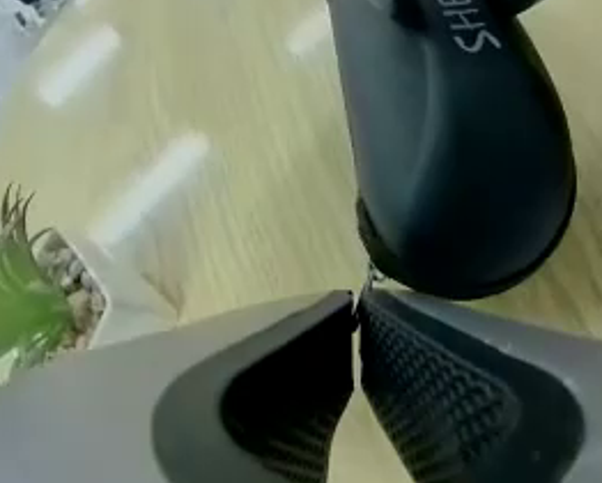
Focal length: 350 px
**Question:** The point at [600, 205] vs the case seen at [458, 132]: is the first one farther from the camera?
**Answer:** Yes.

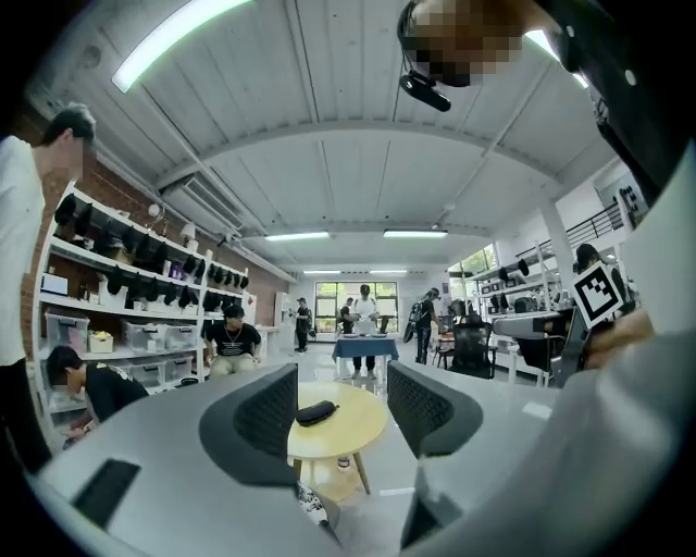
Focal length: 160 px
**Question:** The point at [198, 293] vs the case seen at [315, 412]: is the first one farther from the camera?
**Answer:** Yes.

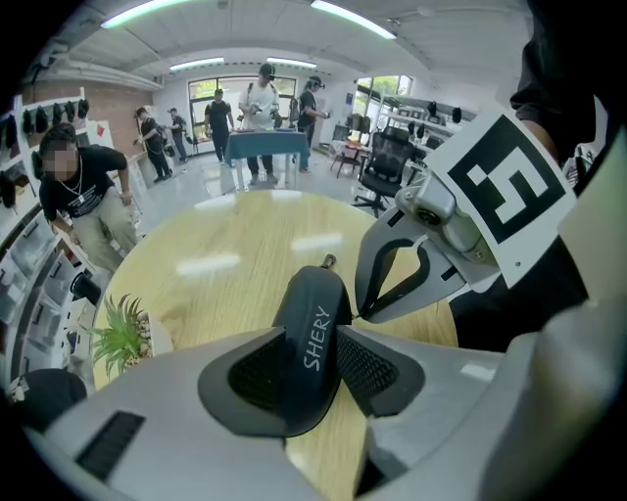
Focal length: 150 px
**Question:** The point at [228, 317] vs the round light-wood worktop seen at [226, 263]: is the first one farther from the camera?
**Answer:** No.

